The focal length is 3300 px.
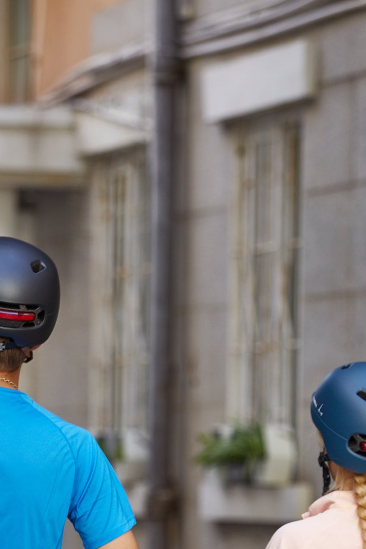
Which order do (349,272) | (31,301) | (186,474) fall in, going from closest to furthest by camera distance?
(31,301), (349,272), (186,474)

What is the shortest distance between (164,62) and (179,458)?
2.44 metres

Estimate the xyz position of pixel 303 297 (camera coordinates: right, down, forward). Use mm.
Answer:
(650, 124, 17761)

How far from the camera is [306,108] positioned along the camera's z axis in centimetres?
1795

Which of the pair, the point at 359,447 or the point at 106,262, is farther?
the point at 106,262

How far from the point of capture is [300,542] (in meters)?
7.34

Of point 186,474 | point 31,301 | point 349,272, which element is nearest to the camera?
point 31,301

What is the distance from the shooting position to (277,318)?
61.3 feet

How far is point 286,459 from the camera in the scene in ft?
58.8

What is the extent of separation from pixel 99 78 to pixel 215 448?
13.8ft

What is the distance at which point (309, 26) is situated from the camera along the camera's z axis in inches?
702

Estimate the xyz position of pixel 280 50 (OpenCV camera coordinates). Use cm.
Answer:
(53, -123, 1813)

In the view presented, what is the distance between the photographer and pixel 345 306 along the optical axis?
1695 cm

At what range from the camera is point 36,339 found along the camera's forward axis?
7422 mm

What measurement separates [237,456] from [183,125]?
2904mm

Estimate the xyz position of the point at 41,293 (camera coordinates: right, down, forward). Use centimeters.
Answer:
(-32, 4, 741)

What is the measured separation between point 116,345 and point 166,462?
2087mm

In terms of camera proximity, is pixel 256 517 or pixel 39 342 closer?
pixel 39 342

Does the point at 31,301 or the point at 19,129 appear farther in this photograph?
the point at 19,129

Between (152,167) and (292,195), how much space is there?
1867 millimetres

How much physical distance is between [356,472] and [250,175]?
11856 millimetres

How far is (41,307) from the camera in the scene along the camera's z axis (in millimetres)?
7433

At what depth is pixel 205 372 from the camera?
19790 mm
